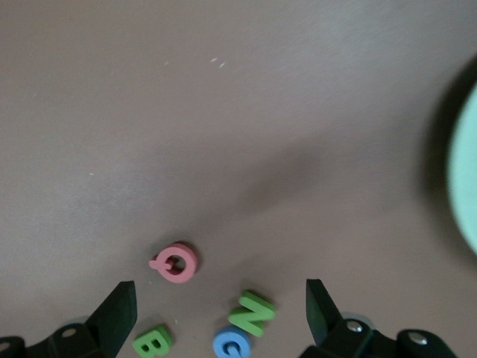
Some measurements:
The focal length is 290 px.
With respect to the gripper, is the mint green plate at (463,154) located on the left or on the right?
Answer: Hmm, right.
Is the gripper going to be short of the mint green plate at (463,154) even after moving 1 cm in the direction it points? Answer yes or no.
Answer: yes
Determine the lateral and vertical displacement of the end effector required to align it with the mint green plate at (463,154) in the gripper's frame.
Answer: Move the gripper 15.2 cm right and 7.3 cm up.
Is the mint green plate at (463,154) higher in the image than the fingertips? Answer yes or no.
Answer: Yes.
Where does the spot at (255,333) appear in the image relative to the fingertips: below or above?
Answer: In the image, the spot at (255,333) is below the fingertips.
